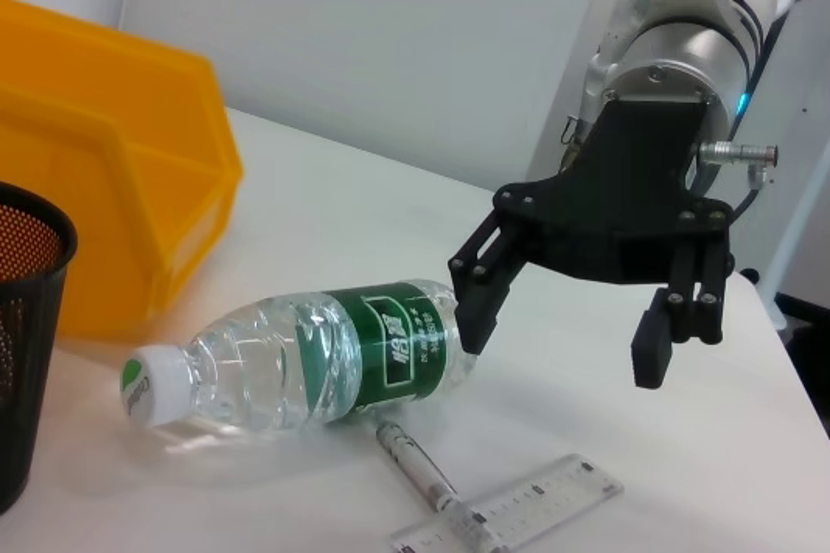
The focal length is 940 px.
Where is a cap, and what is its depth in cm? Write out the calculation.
Position in the image: (156, 381)
Opposite edges: (157, 345), (157, 424)
Span in pixels = 424 - 345 = 79 px
Actual span ≈ 3.1 cm
Depth = focal length * actual span / span in pixels = 940 * 3.1 / 79 = 36.9 cm
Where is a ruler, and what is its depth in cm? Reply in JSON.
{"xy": [563, 490], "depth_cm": 45.1}
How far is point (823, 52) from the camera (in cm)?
185.9
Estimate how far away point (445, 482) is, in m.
0.423
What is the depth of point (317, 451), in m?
0.431
